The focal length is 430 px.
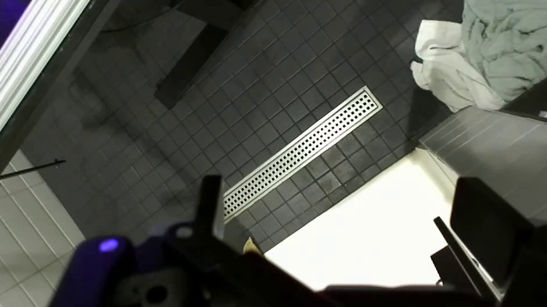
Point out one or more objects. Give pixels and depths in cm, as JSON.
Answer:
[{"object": "long metal drain", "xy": [303, 152], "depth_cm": 119.0}, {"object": "white shower floor", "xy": [371, 235], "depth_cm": 112.3}]

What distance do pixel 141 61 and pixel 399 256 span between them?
89.5 cm

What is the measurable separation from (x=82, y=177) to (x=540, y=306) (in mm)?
1438

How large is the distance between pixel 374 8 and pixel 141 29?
65.5cm

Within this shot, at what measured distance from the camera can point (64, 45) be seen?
1.210 feet

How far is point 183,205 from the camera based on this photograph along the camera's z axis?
4.238 ft

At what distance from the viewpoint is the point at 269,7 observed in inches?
45.07

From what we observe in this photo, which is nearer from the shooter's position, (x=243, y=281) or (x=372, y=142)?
(x=243, y=281)

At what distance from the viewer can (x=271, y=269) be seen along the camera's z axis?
3.65 inches

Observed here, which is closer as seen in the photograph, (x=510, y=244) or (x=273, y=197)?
(x=510, y=244)

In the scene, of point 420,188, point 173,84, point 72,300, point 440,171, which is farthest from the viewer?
point 173,84

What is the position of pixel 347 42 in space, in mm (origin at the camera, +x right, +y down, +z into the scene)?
(193, -292, 1120)

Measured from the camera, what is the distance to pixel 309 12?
1.126m

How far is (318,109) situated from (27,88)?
2.833ft

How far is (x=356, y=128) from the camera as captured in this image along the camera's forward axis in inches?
45.32

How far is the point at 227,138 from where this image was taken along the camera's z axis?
123.0 centimetres

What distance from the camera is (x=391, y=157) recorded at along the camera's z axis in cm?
114.6

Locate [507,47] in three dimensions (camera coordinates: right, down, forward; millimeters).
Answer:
(525, -238, 971)
